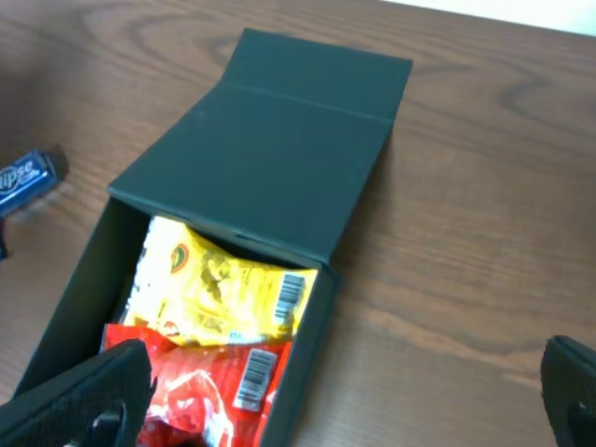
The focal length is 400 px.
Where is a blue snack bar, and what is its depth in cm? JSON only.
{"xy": [25, 179], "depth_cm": 42.2}
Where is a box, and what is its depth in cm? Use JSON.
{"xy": [253, 171], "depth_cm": 35.4}
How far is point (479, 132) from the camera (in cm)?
39.7
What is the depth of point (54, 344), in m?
0.316
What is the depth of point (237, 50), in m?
0.461
